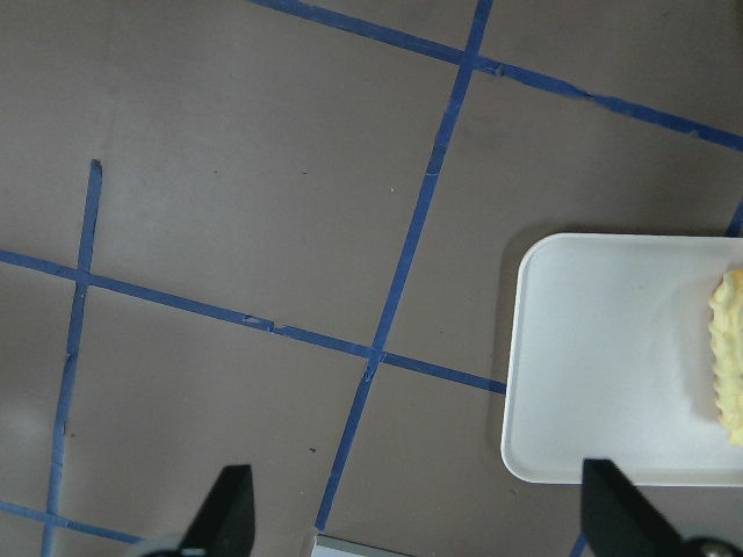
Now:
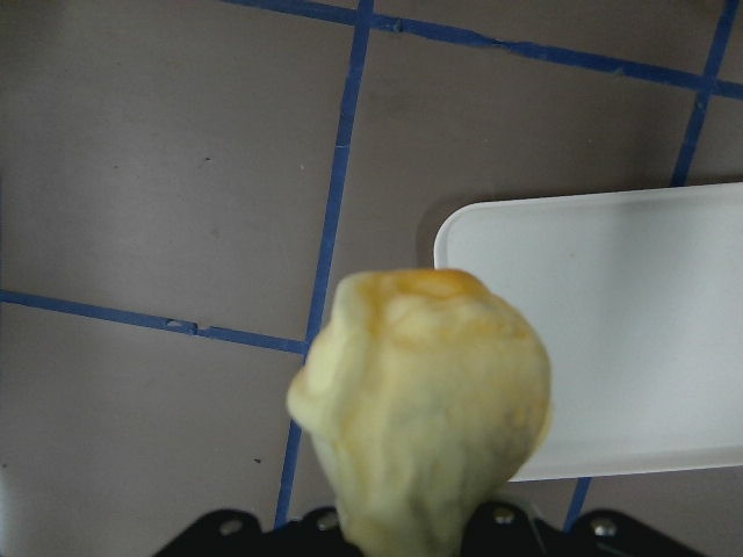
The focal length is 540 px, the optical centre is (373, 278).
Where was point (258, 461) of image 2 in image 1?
[313, 450]
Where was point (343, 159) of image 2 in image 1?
[430, 186]
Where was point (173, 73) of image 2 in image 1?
[282, 90]
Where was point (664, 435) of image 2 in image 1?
[684, 460]
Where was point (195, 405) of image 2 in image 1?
[262, 396]
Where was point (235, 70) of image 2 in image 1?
[341, 94]
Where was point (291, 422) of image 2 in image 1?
[349, 418]
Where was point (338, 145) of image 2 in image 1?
[428, 173]
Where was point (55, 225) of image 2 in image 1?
[151, 219]
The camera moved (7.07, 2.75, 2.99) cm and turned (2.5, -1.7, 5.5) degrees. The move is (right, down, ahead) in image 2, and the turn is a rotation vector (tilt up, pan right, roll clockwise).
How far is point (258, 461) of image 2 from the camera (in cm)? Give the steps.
In image 1: (313, 450)
Lens distortion: small
Without the rotation = (313, 450) rotated by (-2.5, 1.7, -5.5) degrees = (346, 480)
Disparity in x = 346 - 258 = 88 px
Pixels from centre = 346 - 373 = -27 px
Depth = (focal length × move right - pixels from centre × move ahead) / disparity = (540 × 7.07 - (-27) × 2.99) / 88 = (3817.8 - (-80.73)) / 88 = 3898.53 / 88 = 44.3 cm
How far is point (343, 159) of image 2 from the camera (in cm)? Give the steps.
In image 1: (430, 186)
Lens distortion: small
Without the rotation = (430, 186) rotated by (-2.5, 1.7, -5.5) degrees = (438, 204)
Disparity in x = 438 - 343 = 95 px
Pixels from centre = 438 - 373 = 65 px
Depth = (focal length × move right - pixels from centre × move ahead) / disparity = (540 × 7.07 - 65 × 2.99) / 95 = (3817.8 - 194.35) / 95 = 3623.45 / 95 = 38.1 cm
